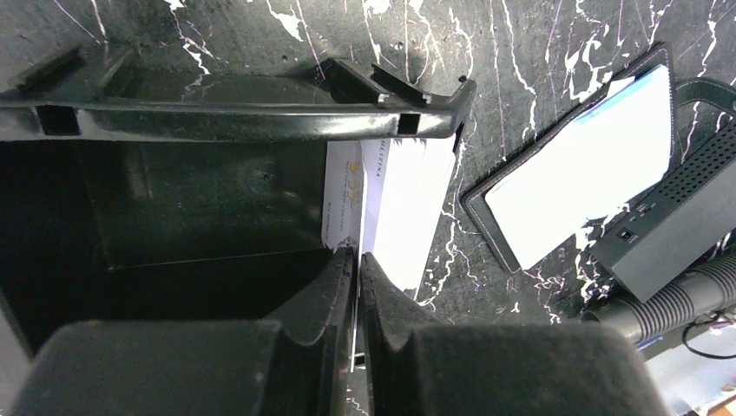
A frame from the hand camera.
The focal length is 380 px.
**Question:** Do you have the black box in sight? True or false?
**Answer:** true

